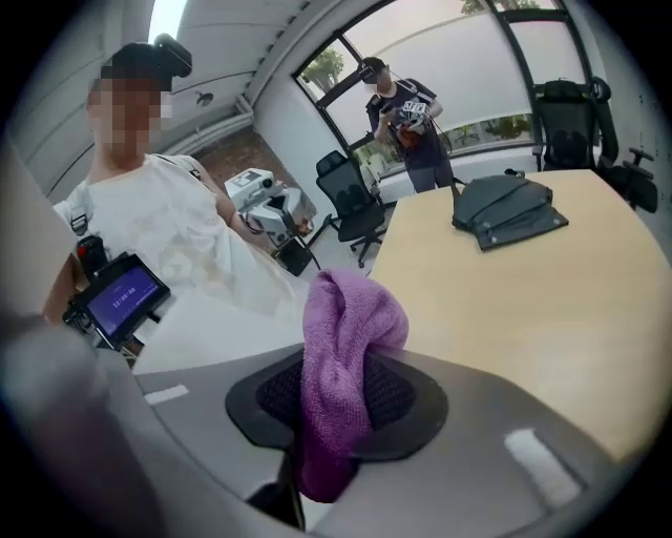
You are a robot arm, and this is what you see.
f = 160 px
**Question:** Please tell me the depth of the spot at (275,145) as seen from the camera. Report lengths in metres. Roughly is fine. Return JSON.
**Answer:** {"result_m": 2.38}

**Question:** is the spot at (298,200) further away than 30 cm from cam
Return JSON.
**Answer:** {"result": false}

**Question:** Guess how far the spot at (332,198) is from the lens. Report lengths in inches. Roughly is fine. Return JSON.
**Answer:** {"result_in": 71}

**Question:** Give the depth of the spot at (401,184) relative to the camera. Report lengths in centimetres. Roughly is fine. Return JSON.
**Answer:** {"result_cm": 201}

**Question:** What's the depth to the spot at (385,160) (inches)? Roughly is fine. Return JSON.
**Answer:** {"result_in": 87}

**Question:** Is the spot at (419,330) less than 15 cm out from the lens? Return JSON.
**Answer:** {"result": false}

